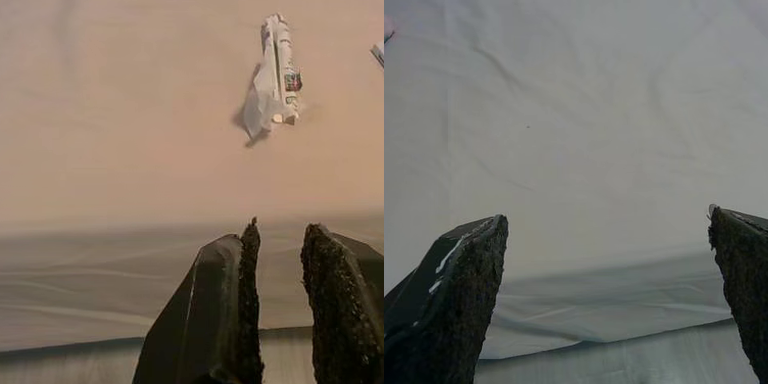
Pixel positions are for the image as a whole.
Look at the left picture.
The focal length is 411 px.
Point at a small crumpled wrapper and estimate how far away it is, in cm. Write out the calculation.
Position in the image: (271, 76)
Endpoints: (254, 75), (302, 85)
Apparent span = sqrt((302 - 254)^2 + (85 - 75)^2) = 49 px
Real span: about 5.0 cm
Depth = focal length * real span / apparent span = 411 * 5.0 / 49 = 41.9 cm
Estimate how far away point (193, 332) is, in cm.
6.4
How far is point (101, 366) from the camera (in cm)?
67.3
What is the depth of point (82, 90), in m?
0.407
